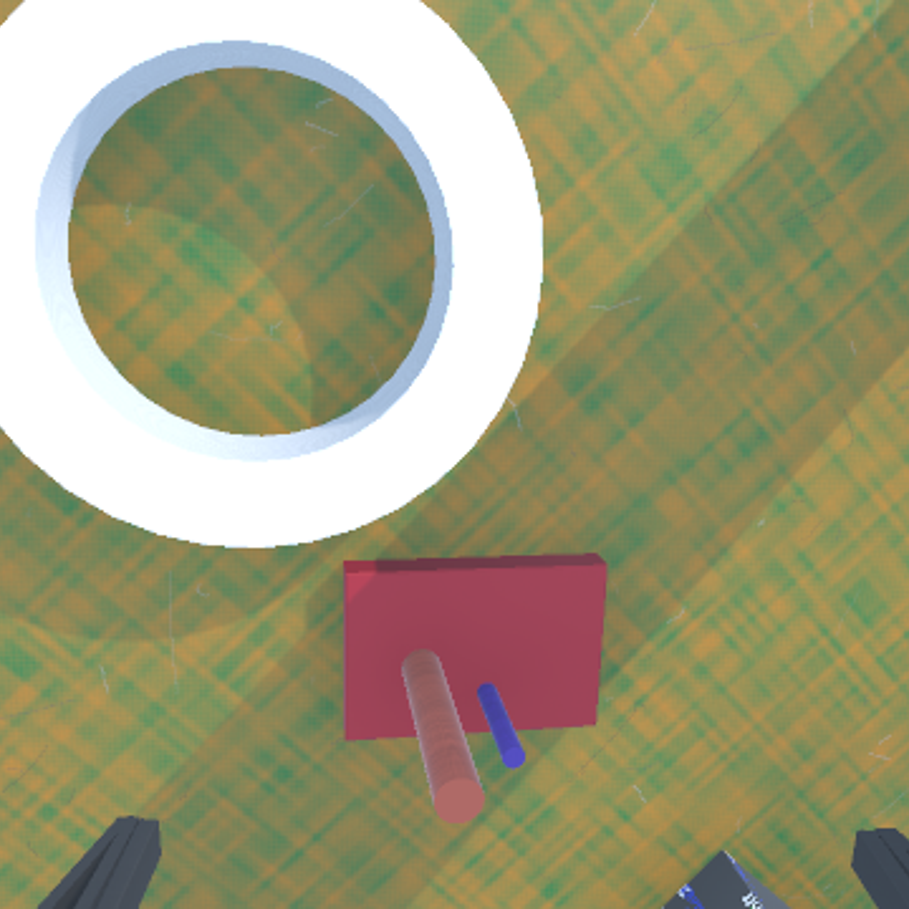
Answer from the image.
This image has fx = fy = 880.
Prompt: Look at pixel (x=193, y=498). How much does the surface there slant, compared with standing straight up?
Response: 90 degrees

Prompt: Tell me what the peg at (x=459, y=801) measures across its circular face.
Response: 0.4 in

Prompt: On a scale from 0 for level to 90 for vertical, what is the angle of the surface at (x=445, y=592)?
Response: 0 degrees

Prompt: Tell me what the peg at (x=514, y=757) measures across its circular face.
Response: 0.2 in

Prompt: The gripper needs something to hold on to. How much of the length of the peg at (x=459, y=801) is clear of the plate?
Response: 2.0 in

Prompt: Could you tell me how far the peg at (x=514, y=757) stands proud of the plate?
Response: 1.1 in

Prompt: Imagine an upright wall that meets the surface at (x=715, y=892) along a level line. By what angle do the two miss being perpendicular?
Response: 90 degrees

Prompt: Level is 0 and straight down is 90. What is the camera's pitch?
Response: 73 degrees

